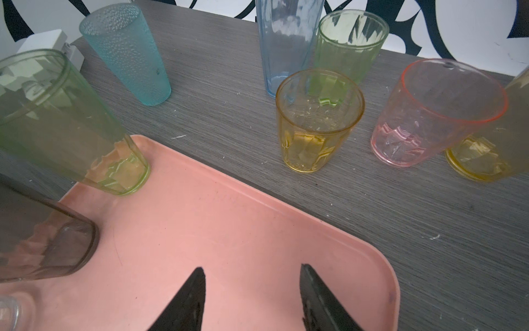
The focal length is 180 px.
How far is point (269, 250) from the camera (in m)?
0.20
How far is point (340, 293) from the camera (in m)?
0.18
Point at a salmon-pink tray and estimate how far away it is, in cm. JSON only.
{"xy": [195, 219], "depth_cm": 22.3}
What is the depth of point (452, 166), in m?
0.23
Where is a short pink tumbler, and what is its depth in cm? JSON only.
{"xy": [458, 95], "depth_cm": 19.8}
